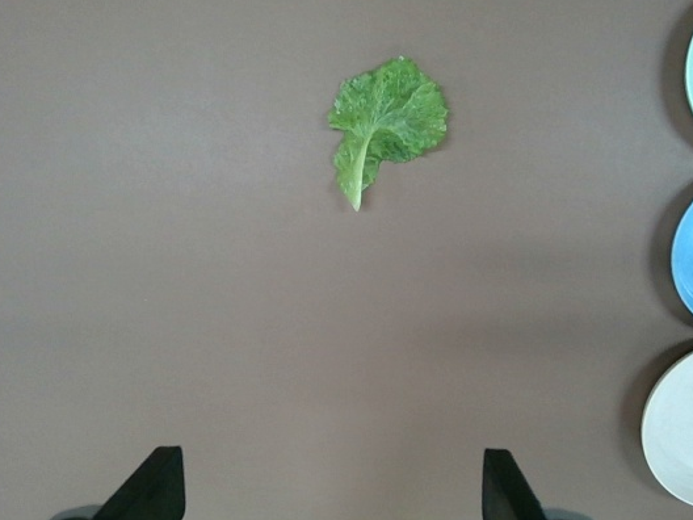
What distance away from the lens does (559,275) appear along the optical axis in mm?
600

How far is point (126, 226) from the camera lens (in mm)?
629

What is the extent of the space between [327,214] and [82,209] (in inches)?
11.79

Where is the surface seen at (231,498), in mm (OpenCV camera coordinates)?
(-154, 321, 672)

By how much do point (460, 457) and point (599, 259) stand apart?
11.94 inches

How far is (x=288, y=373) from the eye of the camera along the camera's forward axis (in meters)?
0.641

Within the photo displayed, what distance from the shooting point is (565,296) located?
1.977ft

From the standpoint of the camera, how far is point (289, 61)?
1.932ft

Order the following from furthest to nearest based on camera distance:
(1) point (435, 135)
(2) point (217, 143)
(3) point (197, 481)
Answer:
(3) point (197, 481)
(2) point (217, 143)
(1) point (435, 135)

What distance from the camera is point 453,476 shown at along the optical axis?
64.5cm

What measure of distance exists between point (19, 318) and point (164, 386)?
203 mm

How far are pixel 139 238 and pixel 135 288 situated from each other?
6.3 cm

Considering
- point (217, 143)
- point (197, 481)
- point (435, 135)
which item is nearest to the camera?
point (435, 135)

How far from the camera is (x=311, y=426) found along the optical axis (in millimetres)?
649

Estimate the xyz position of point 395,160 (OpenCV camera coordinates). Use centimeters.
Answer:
(5.7, -11.4, 59.2)

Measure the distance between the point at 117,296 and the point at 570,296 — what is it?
0.558 metres

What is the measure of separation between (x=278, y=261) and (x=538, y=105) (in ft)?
1.152

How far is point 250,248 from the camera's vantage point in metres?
0.622

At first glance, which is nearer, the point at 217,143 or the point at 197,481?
the point at 217,143

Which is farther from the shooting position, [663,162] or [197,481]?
[197,481]

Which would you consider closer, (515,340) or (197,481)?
(515,340)

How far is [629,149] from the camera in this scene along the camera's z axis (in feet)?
1.885

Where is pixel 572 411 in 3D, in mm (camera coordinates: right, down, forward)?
(287, 192, 622)
